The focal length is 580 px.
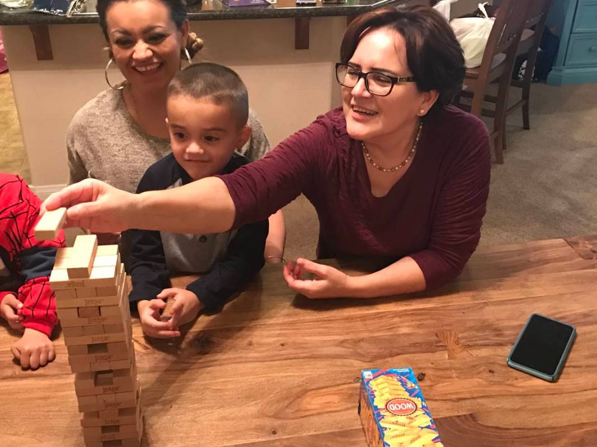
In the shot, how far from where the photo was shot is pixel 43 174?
304 centimetres

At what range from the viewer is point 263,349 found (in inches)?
41.2

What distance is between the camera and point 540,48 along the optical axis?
15.6ft

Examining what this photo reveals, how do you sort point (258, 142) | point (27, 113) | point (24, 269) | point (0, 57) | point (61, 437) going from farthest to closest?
1. point (0, 57)
2. point (27, 113)
3. point (258, 142)
4. point (24, 269)
5. point (61, 437)

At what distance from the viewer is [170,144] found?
151 centimetres

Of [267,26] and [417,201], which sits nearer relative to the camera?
[417,201]

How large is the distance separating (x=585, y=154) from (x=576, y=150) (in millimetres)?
77

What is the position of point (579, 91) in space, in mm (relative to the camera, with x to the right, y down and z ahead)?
(2245, -1057, 4648)

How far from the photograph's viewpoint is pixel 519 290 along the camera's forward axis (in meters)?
1.22

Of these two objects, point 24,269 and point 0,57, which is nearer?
point 24,269

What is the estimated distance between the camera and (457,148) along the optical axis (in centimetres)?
125

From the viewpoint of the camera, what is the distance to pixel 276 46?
9.61ft

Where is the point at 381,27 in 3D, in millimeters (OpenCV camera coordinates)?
(168, -397, 1175)

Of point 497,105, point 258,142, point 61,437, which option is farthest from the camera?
point 497,105

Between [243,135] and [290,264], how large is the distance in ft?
1.06

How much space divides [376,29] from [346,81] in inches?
4.7

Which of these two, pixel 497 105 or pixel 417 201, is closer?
pixel 417 201

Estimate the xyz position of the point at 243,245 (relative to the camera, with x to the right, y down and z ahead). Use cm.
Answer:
(-11, 5, 121)

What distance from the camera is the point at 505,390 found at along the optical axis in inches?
38.5

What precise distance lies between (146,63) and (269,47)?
1.58 meters

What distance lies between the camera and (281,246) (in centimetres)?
151

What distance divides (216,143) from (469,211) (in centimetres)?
56

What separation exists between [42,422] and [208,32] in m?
2.29
